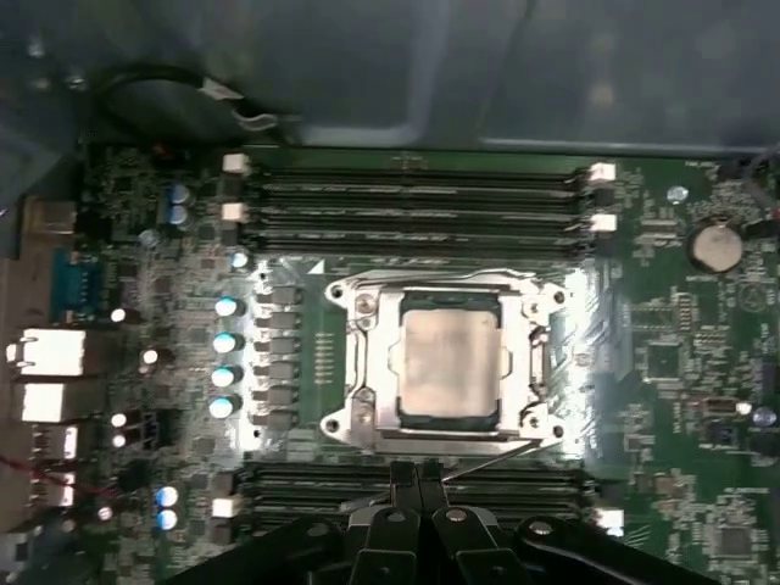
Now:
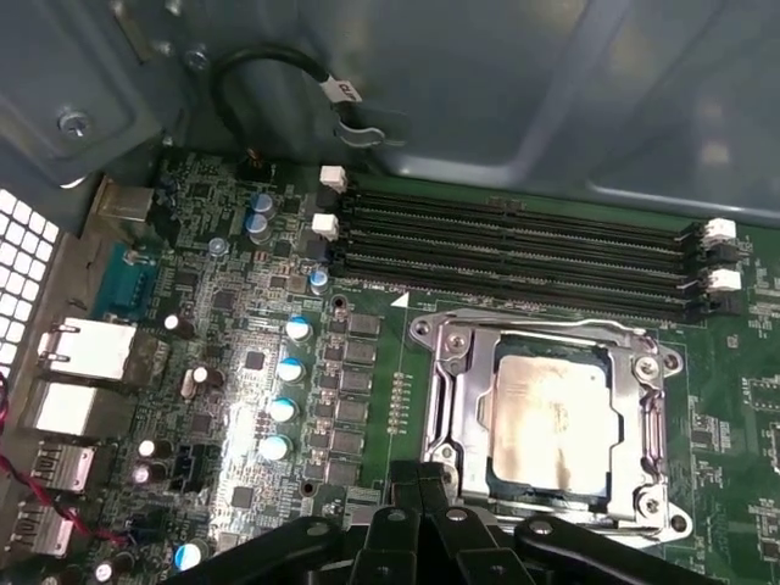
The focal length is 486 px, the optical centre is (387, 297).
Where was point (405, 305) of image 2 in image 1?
[321, 271]
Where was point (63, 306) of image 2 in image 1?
[22, 316]
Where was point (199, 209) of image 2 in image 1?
[126, 202]
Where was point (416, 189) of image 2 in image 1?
[321, 159]
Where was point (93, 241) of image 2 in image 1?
[32, 257]
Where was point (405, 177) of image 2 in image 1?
[311, 146]
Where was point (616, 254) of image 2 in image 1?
[510, 202]
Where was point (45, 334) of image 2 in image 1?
[10, 345]
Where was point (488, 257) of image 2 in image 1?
[391, 220]
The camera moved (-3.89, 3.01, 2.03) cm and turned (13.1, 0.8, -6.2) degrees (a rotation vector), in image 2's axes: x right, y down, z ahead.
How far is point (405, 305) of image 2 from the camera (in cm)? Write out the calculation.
Same point in image 1: (321, 271)
Lens distortion: small
With the camera's turn undone = (321, 271) rotated by (-13.1, -0.8, 6.2) degrees = (310, 375)
Parallax in x = 310 - 405 = -95 px
Pixels from centre = 310 - 387 = -77 px
Depth = (focal length * move right - pixels from centre * move ahead) / parallax = (486 * (-3.89) - (-77) * 2.03) / (-95) = (-1890.54 - (-156.31)) / (-95) = -1734.23 / (-95) = 18.3 cm
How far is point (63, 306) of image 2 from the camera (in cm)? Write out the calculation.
Same point in image 1: (22, 316)
Lens distortion: small
With the camera's turn undone = (22, 316) rotated by (-13.1, -0.8, 6.2) degrees = (-5, 389)
Parallax in y = 389 - 306 = 83 px
Pixels from centre = 389 - 297 = 92 px
Depth = (focal length * move down - pixels from centre * move ahead) / parallax = (486 * 3.01 - 92 * 2.03) / 83 = (1462.86 - 186.76) / 83 = 1276.1 / 83 = 15.4 cm
